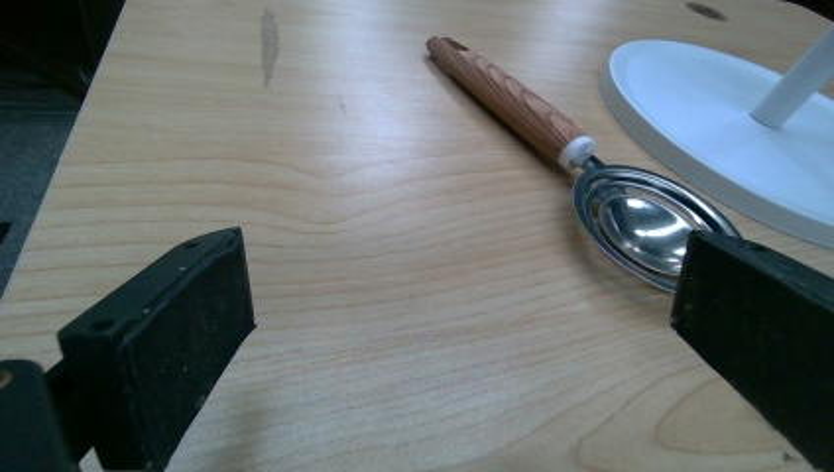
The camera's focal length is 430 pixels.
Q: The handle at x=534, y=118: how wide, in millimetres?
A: 18
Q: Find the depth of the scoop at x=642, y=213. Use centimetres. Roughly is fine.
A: 18
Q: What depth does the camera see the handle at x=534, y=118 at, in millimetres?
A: 203
